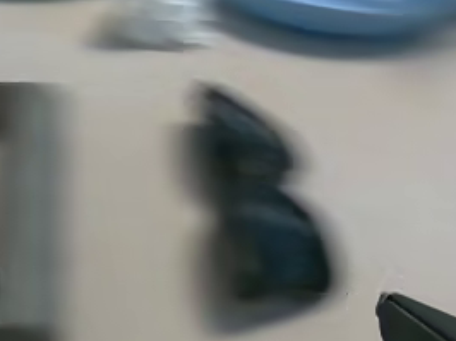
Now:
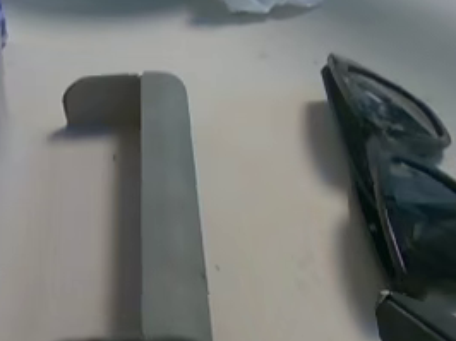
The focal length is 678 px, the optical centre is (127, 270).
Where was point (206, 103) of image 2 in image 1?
[85, 118]
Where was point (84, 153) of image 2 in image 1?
out of view
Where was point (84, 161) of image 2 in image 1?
out of view
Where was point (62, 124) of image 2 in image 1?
out of view
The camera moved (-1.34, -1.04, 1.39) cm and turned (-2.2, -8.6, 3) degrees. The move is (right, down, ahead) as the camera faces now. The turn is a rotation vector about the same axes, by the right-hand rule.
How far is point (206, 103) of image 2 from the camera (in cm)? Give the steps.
Match in image 1: (85, 118)
Lens distortion: small
With the camera's turn undone = (85, 118) rotated by (2.2, 8.6, -3) degrees = (178, 90)
Disparity in x = 178 - 206 = -28 px
Pixels from centre = 178 - 127 = 51 px
Depth = (focal length · move right - pixels from centre · move ahead) / disparity = (678 · (-1.34) - 51 · 1.39) / (-28) = (-908.52 - 70.89) / (-28) = -979.41 / (-28) = 35.0 cm
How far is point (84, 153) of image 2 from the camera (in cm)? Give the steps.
Match in image 1: out of view, so can't triangulate
Depth ≈ 31.8 cm
